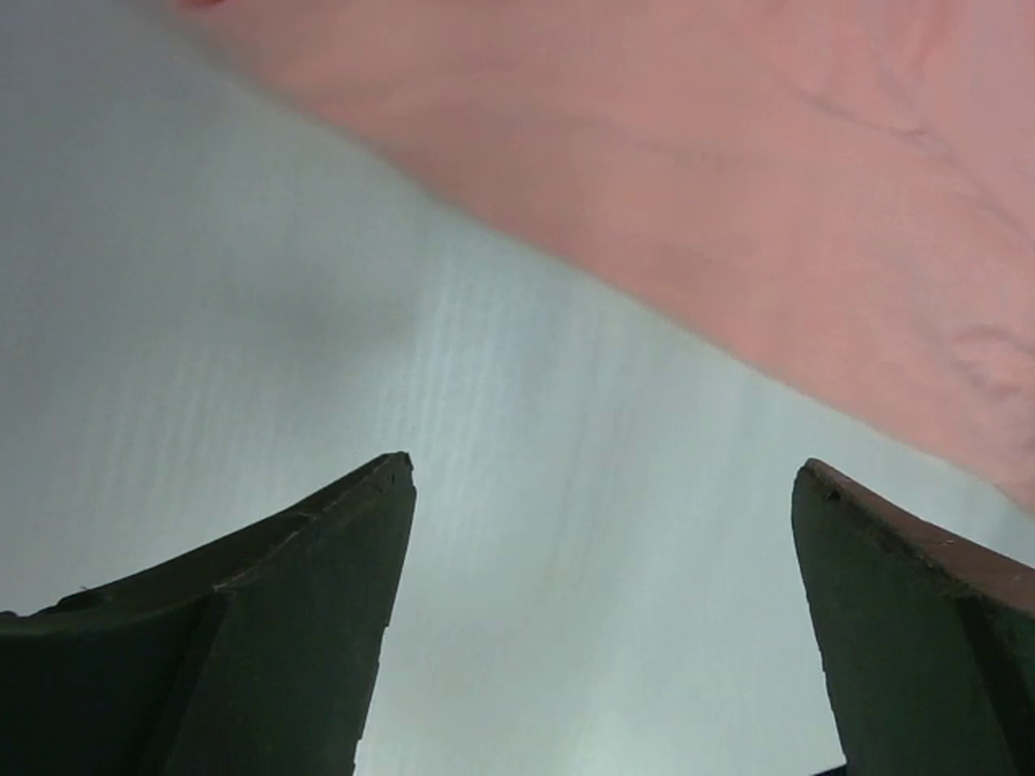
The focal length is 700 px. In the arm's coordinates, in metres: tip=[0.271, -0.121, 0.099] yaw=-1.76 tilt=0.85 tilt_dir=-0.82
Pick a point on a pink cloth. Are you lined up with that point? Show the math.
Pink cloth: pixel (906, 187)
Spot straight below the gripper: (445, 400)
Gap right in the picture ≈ 0.218 m
Gap up in the picture ≈ 0.071 m
Picture right, in the arm's axes = (cos(yaw), sin(yaw)) = (cos(-1.76), sin(-1.76)) = (-0.188, -0.982)
Picture up, in the arm's axes = (-sin(yaw), cos(yaw)) = (0.982, -0.188)
Move = gap right × picture right + gap up × picture up = 0.218 × (-0.188, -0.982) + 0.071 × (0.982, -0.188) = (0.029, -0.227) m
New position = tip + move = (0.271, -0.121) + (0.029, -0.227) = (0.300, -0.348) m
Distance to move = √(0.029² + (-0.227)²) = 0.229 m
Lined up (within 0.02 m)? 0.229 ≥ 0.02, so no
